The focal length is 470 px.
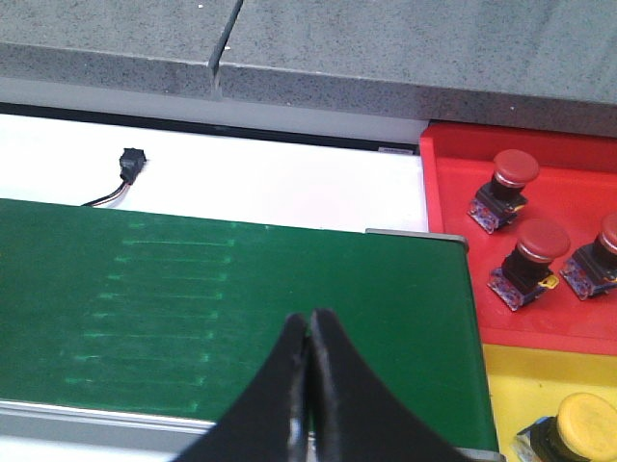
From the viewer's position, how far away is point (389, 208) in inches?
18.65

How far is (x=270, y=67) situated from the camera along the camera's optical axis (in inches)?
17.92

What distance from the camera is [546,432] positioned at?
0.302 meters

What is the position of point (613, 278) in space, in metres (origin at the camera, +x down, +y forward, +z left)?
(0.047, 0.382, -0.246)

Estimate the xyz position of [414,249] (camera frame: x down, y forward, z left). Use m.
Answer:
(0.022, 0.353, -0.081)

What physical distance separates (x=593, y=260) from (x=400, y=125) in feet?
0.726

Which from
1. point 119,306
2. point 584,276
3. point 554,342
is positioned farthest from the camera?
point 584,276

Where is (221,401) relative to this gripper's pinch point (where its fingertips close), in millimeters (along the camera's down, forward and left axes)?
(74, 161, 52)

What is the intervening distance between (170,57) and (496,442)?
413 mm

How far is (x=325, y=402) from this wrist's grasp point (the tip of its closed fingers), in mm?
35

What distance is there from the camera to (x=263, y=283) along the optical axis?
1.078 ft

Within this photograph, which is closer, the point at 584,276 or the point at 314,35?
the point at 584,276

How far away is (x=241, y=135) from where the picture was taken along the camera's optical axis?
1.753 feet

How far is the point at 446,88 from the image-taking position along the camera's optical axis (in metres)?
0.449

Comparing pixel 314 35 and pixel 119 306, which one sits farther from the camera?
pixel 314 35

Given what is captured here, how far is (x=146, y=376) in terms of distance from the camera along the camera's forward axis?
28.4 cm

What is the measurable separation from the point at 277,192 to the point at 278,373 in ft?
1.310

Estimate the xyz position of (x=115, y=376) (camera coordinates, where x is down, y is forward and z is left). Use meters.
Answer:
(0.093, 0.284, 0.113)

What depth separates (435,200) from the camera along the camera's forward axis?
1.441ft

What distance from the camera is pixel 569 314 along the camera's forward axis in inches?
15.76

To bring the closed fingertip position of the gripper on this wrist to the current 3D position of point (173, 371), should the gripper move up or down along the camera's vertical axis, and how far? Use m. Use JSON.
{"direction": "down", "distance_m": 0.059}

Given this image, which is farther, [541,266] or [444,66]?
[444,66]

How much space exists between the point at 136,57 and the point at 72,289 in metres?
0.245

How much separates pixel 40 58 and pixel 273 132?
9.43 inches

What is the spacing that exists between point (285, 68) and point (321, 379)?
1.340 feet

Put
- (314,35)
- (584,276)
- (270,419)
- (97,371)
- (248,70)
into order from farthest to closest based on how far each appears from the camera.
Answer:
(314,35), (248,70), (584,276), (97,371), (270,419)

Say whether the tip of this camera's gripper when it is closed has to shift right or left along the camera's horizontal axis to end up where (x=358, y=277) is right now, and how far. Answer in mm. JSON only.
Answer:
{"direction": "right", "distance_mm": 34}
